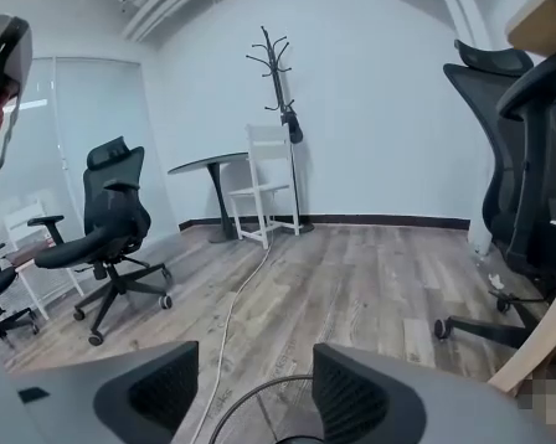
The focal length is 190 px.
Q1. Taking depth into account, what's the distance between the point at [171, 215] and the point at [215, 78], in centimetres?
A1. 173.9 cm

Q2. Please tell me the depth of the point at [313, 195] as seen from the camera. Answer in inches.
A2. 67.8 in

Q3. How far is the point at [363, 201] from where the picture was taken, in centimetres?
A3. 157.5 cm

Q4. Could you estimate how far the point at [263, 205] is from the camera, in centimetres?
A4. 199.3 cm

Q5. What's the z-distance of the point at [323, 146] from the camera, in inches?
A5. 61.2 in

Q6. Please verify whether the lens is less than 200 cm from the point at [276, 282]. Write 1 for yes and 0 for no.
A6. 1

